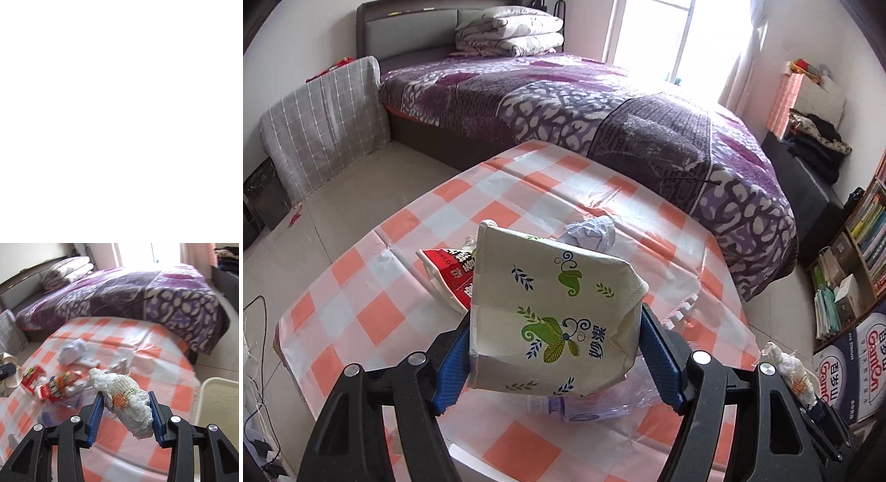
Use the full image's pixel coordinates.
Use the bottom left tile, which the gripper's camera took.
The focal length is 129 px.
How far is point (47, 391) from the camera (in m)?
0.209
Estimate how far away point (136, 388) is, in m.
0.106
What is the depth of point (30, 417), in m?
0.252
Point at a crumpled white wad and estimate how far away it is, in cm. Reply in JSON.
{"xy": [124, 400], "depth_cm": 9.8}
